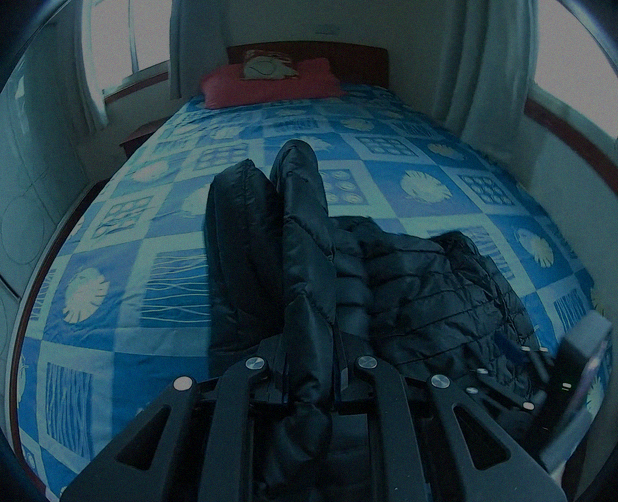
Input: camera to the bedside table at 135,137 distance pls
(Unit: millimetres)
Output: 1086 millimetres
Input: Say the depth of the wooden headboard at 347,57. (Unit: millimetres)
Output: 1132 millimetres
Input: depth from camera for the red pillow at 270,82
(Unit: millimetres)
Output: 977 millimetres
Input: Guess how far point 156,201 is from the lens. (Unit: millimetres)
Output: 417 millimetres
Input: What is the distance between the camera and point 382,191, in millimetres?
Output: 459 millimetres
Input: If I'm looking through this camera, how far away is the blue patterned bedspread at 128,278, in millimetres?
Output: 280 millimetres
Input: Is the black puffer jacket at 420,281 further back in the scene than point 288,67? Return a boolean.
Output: false
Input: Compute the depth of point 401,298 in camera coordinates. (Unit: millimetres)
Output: 258 millimetres
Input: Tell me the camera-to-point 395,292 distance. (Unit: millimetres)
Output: 263 millimetres
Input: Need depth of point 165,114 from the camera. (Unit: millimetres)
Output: 1231 millimetres
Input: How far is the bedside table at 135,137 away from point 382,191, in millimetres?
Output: 1611 millimetres
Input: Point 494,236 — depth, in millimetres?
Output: 387 millimetres
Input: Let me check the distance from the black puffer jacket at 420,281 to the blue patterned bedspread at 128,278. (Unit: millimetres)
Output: 417 millimetres
